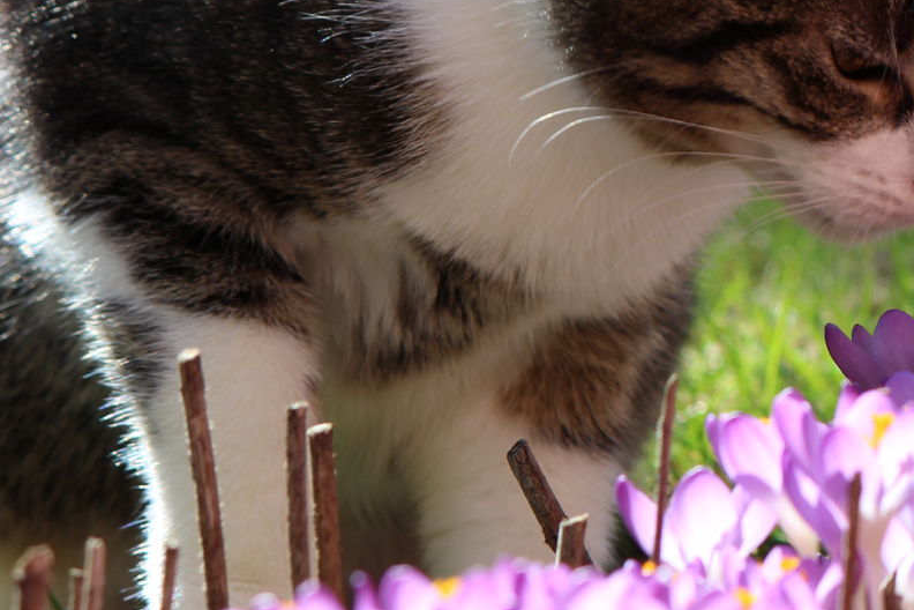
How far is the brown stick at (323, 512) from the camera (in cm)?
121.3
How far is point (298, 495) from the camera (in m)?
1.204
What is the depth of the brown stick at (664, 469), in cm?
121.5
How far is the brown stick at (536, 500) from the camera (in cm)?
124.9
